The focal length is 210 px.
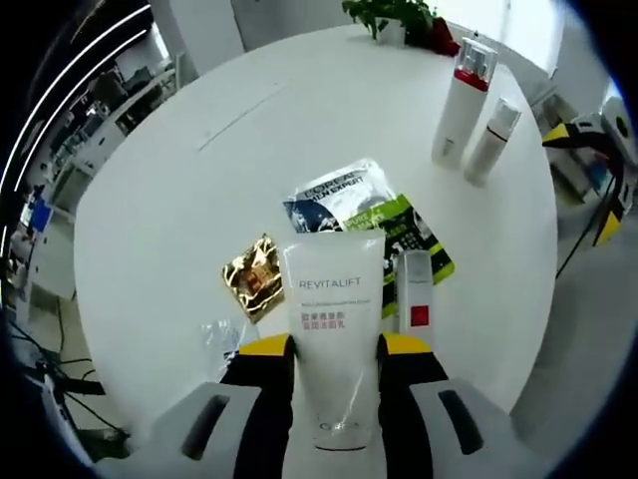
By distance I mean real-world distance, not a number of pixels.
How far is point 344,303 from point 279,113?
0.34m

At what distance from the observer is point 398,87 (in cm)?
33.6

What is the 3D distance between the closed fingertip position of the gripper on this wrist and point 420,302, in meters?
0.08

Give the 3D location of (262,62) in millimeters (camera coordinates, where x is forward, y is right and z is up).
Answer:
(507, -206, 598)

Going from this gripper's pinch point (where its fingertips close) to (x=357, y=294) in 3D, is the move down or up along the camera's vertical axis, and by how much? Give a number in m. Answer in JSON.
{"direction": "up", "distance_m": 0.024}

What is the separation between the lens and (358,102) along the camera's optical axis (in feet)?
1.01

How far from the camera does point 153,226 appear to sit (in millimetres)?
242

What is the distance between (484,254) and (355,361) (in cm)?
18.4

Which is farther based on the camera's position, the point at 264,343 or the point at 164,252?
the point at 164,252

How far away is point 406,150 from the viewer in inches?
9.76

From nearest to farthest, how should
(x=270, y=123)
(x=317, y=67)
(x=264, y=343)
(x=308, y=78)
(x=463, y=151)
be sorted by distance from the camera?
(x=264, y=343), (x=463, y=151), (x=270, y=123), (x=308, y=78), (x=317, y=67)

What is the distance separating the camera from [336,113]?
29.7cm

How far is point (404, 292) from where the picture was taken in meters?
0.15

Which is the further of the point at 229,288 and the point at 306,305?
the point at 229,288

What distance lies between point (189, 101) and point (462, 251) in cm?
74.5

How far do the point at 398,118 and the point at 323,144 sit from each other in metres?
0.14

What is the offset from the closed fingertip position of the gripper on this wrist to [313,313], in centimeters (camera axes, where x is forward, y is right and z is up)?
(-2.7, -0.2, 1.5)

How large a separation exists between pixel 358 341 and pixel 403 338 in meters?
0.02

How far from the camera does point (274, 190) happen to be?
23.8 cm

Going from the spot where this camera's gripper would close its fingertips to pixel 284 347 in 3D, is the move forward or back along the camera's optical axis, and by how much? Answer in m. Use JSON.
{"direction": "back", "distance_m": 0.035}

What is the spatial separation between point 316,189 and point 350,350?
0.572 feet

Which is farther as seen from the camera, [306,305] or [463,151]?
[463,151]

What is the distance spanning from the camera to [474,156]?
189mm

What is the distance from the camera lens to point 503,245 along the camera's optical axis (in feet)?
0.59

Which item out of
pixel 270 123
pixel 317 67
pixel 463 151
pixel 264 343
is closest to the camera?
pixel 264 343

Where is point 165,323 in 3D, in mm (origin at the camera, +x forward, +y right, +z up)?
(179, -182, -98)

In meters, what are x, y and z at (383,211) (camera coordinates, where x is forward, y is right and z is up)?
(0.207, 0.061, 0.028)
